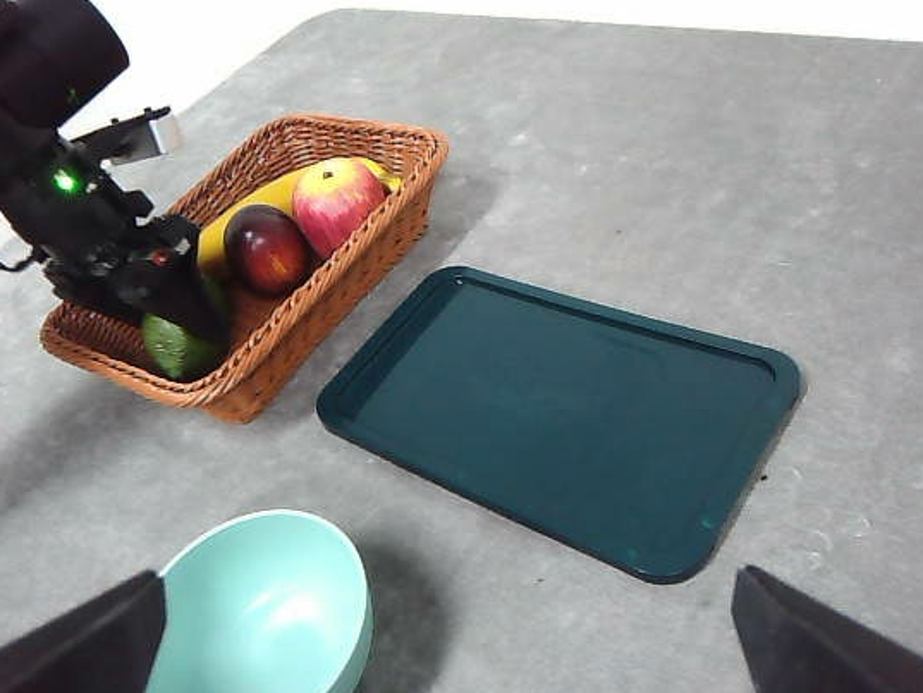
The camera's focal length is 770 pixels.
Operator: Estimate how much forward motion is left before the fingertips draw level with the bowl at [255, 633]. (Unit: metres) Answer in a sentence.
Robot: It's 0.235 metres.
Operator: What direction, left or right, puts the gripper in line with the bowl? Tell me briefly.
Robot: Left, that's it.
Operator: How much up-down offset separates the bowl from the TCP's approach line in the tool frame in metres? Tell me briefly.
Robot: 0.188 metres down.
